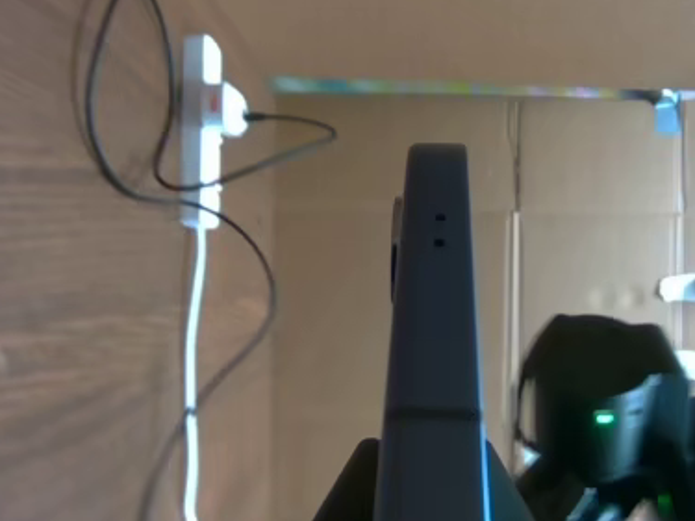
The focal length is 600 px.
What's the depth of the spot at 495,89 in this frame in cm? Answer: approx. 109.2 cm
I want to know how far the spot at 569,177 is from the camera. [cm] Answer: approx. 106.9 cm
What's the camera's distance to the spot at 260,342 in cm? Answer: approx. 99.2 cm
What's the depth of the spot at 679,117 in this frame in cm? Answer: approx. 105.4 cm
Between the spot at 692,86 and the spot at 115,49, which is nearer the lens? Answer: the spot at 115,49
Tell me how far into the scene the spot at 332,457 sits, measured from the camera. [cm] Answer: approx. 110.4 cm
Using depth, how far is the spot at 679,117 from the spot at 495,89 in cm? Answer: approx. 34.4 cm
